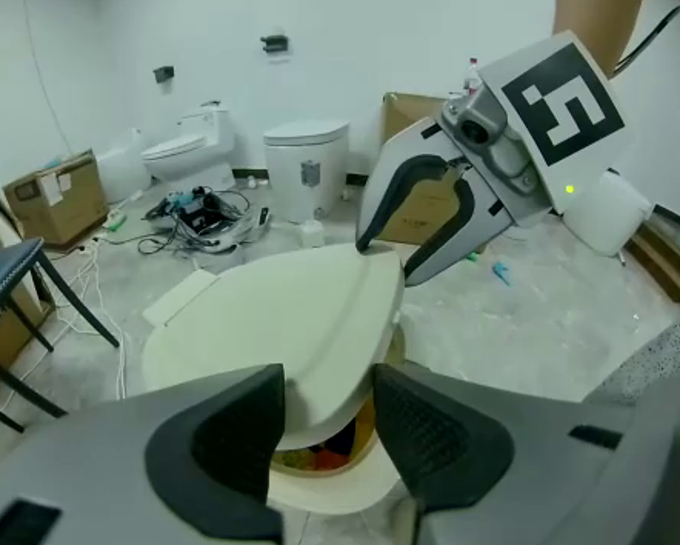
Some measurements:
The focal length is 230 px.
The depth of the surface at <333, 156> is 1128 millimeters.
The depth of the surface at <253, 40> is 1192 millimeters.
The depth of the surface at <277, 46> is 1205 millimeters.
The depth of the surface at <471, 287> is 893 millimeters.
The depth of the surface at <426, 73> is 1213 millimeters.
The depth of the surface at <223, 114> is 1390 millimeters.
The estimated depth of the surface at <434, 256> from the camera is 170 millimeters.
